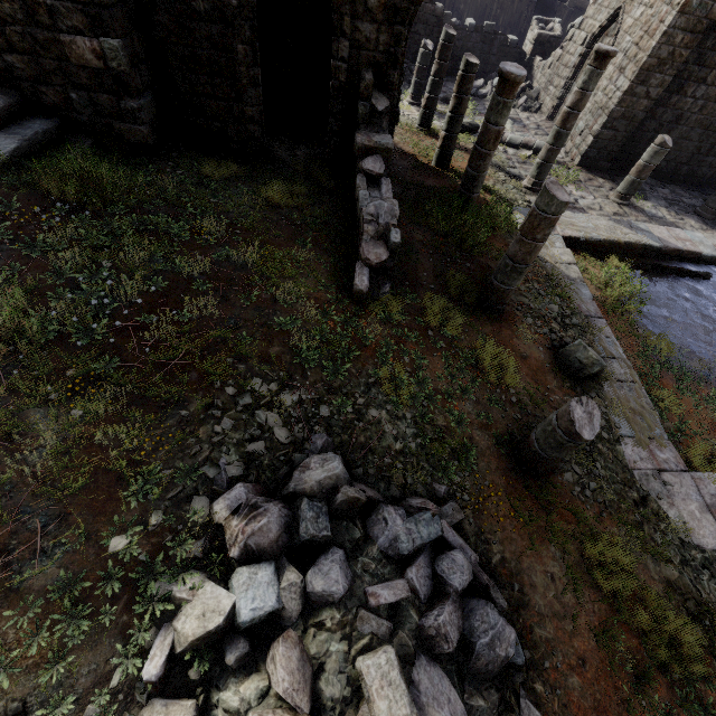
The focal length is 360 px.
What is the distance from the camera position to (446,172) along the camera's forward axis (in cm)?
1179

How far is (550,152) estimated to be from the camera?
38.1ft

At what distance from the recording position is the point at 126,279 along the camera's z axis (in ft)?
16.2

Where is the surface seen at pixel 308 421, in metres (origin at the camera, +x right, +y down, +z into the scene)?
(-0.66, 0.84, 4.75)

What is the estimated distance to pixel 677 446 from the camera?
22.7 feet

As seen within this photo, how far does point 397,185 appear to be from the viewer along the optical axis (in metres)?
9.88

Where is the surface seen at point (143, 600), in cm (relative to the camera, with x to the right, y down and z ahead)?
(-182, 206, 304)

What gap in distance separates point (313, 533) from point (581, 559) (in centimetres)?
394

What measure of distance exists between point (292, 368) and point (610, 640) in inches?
203

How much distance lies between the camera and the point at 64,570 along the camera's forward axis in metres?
2.99

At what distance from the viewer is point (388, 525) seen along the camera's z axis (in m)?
3.97

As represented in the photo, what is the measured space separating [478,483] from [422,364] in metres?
1.97

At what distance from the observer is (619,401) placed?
6.99 meters

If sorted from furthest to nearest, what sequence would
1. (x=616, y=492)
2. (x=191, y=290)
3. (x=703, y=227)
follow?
(x=703, y=227), (x=616, y=492), (x=191, y=290)

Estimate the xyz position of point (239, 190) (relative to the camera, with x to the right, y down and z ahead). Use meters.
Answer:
(-2.38, -3.37, 7.21)

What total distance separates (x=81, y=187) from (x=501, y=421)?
788 cm

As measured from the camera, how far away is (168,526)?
3438 millimetres

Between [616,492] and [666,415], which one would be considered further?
[666,415]

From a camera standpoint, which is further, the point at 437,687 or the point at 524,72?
the point at 524,72

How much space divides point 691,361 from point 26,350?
1278 centimetres

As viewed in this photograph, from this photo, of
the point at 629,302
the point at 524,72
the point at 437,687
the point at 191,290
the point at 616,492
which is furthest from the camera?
the point at 629,302

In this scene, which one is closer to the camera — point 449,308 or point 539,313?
point 449,308

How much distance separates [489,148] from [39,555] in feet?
33.0
